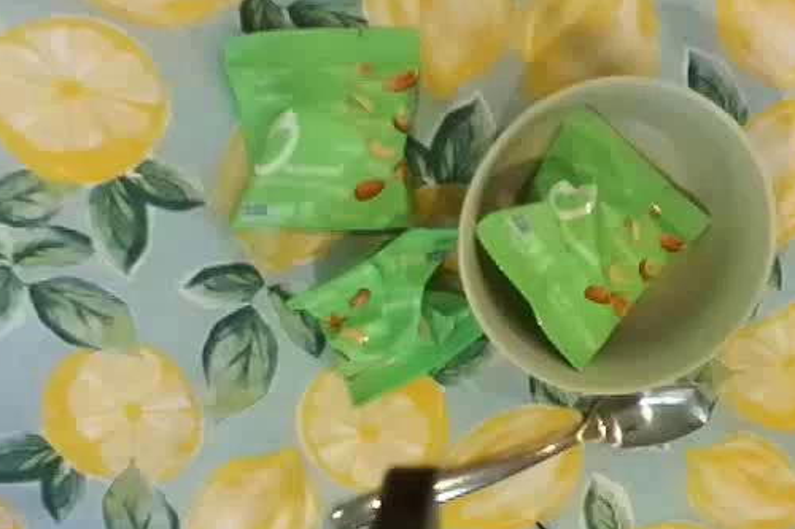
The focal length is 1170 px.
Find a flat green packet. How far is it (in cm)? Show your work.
Position in the image: (320, 132)
Edge pixels: (321, 27), (321, 232)
Apparent size = 232 - 27 = 205 px
Real size ≈ 9.2 cm
Depth = focal length * real size / apparent size = 1170 * 9.2 / 205 = 52.5 cm
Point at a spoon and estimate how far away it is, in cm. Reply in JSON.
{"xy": [512, 455], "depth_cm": 62.0}
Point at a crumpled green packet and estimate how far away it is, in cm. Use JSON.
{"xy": [391, 312], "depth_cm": 54.9}
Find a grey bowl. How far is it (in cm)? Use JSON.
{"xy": [735, 270], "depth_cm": 55.7}
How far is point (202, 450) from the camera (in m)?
0.592
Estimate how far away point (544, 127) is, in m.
0.545
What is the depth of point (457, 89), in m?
0.547
